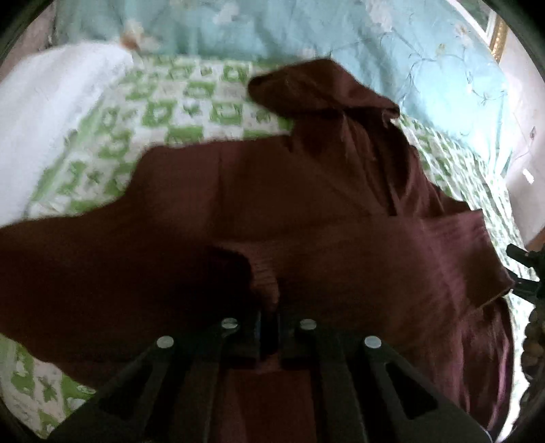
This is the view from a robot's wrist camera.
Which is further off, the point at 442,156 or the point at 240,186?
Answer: The point at 442,156
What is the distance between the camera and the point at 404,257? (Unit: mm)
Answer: 144 mm
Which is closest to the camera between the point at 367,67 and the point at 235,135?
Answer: The point at 235,135
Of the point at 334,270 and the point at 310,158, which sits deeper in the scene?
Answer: The point at 310,158
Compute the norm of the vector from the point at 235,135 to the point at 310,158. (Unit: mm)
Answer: 81 mm
